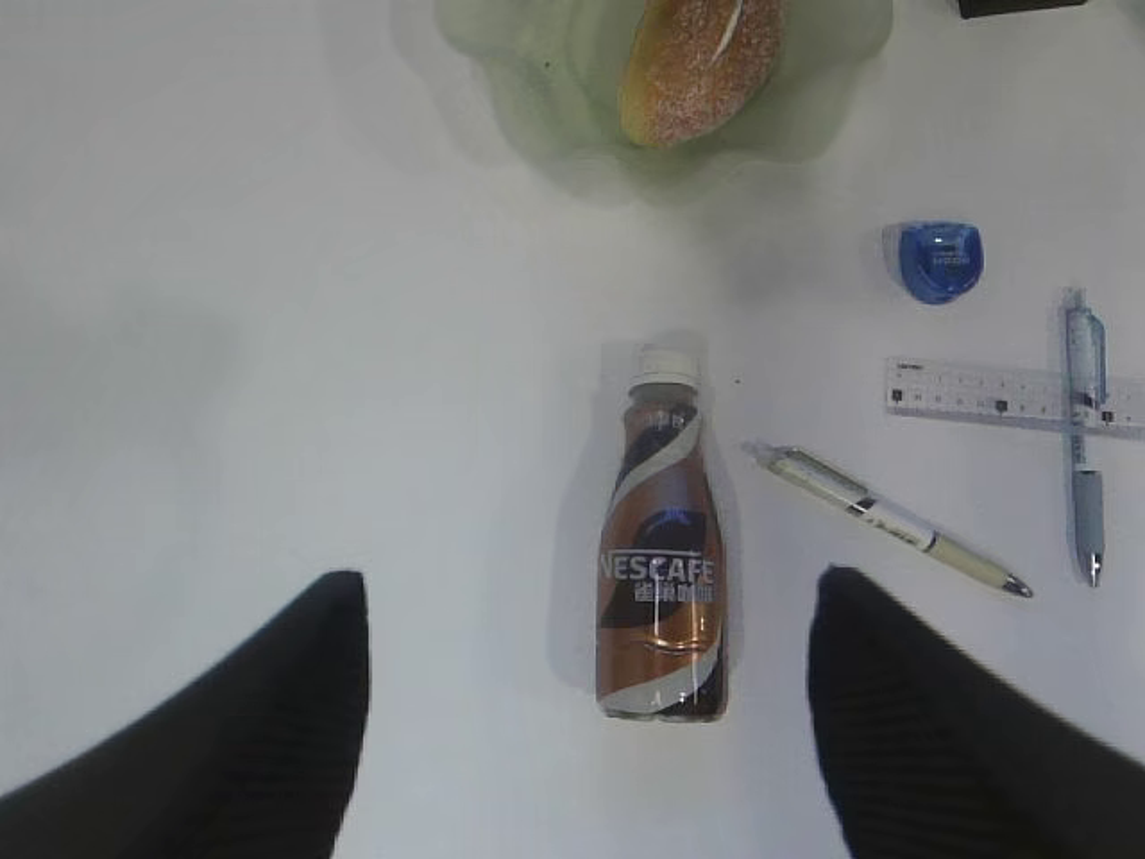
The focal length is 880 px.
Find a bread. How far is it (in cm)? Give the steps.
Location: (702, 58)
Opposite edges: (627, 73), (770, 73)
Apparent span = 770 − 627 = 143 px
Real span ≈ 7.0 cm
Depth = focal length × real span / apparent span = 880 × 7.0 / 143 = 43.1 cm
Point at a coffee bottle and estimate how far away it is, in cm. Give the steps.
Location: (662, 580)
Opposite edges: (660, 718), (666, 349)
Apparent span = √((666 − 660)² + (718 − 349)²) = 369 px
Real span ≈ 16.3 cm
Depth = focal length × real span / apparent span = 880 × 16.3 / 369 = 38.9 cm
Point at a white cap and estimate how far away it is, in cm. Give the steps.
Location: (657, 365)
Opposite edges: (636, 365), (699, 369)
Apparent span = √((699 − 636)² + (369 − 365)²) = 63 px
Real span ≈ 3.0 cm
Depth = focal length × real span / apparent span = 880 × 3.0 / 63 = 41.9 cm
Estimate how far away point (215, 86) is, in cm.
46.6
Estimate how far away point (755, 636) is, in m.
0.424
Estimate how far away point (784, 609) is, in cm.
42.6
